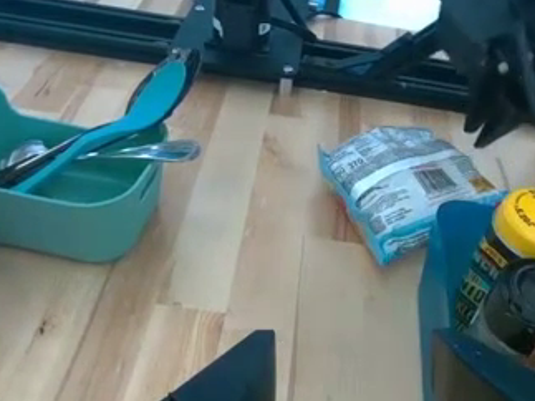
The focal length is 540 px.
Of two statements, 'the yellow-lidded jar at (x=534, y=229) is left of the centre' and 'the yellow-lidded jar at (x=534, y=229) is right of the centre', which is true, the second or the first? The second.
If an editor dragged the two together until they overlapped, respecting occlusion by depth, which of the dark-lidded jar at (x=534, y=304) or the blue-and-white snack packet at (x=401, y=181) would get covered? The blue-and-white snack packet.
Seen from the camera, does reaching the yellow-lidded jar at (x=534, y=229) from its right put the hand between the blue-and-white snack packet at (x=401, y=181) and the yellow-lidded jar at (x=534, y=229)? No.
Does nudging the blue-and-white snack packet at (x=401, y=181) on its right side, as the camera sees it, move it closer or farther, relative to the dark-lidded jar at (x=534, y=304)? Farther.
